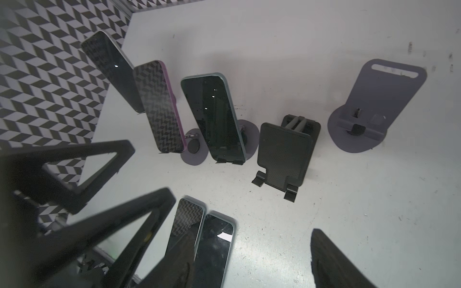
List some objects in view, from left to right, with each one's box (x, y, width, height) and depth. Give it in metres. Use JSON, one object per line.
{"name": "black smartphone", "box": [81, 31, 64, 82], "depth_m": 0.305}
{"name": "pink smartphone", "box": [133, 60, 54, 93], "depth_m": 0.270}
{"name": "black smartphone", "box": [166, 198, 39, 54], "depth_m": 0.345}
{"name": "black smartphone", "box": [181, 73, 65, 92], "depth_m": 0.222}
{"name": "black phone stand", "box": [181, 128, 28, 38], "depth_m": 0.372}
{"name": "black smartphone", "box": [192, 213, 43, 75], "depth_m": 0.315}
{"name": "gray phone stand", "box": [238, 120, 22, 40], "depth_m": 0.337}
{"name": "black phone stand", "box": [252, 115, 69, 87], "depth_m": 0.210}
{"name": "gray phone stand", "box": [328, 59, 99, 94], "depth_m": 0.182}

